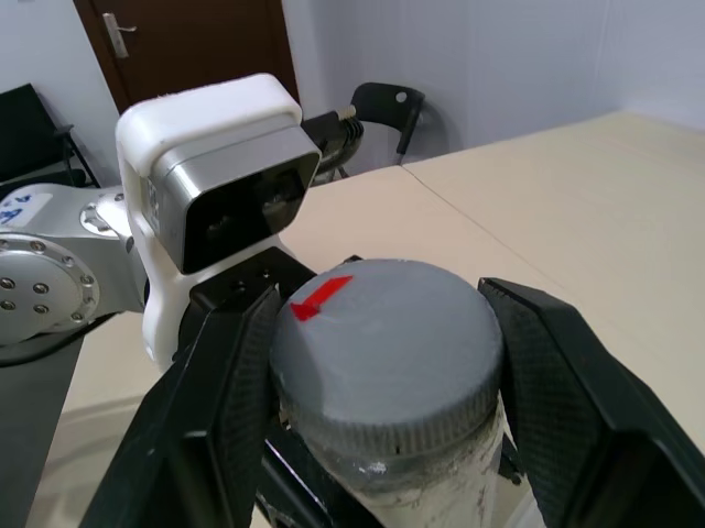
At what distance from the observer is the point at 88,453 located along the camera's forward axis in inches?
11.51

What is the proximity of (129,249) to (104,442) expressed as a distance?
0.626 feet

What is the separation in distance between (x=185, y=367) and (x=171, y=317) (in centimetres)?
8.0

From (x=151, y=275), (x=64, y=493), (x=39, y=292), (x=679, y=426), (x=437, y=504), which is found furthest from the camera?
(x=64, y=493)

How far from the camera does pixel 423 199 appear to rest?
548mm

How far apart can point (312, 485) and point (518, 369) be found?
52 mm

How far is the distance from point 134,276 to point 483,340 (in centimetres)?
16.1

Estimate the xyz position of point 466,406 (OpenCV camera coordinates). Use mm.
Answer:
(20, 24, 72)

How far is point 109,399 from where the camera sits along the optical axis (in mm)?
328

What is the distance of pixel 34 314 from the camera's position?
19.1 centimetres

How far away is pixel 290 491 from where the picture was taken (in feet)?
0.32

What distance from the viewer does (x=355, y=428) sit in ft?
0.23

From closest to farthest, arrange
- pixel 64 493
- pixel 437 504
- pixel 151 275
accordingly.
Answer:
pixel 437 504, pixel 151 275, pixel 64 493

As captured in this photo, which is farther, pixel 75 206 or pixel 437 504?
pixel 75 206

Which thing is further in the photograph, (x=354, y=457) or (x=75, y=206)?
(x=75, y=206)

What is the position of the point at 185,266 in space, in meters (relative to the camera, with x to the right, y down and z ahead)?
(-0.044, 0.002, 0.121)

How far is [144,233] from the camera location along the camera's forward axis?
12.4cm

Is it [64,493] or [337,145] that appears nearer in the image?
[337,145]

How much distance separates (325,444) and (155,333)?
0.09 meters

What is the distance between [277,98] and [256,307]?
0.06m

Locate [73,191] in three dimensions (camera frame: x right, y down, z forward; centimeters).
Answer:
(-12.6, -3.2, 20.1)

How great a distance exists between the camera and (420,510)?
3.33 inches

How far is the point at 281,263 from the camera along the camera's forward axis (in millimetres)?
150
